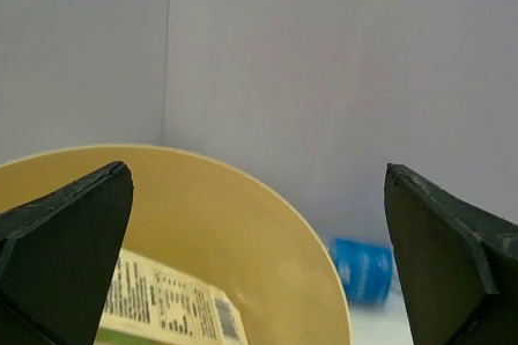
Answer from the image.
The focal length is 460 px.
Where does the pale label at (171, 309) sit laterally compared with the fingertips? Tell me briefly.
2.0 inches left, approximately.
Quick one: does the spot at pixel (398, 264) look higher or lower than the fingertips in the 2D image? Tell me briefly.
In the 2D image, the spot at pixel (398, 264) appears lower than the fingertips.
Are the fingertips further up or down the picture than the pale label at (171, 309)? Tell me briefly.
In the picture, the fingertips appear further up.
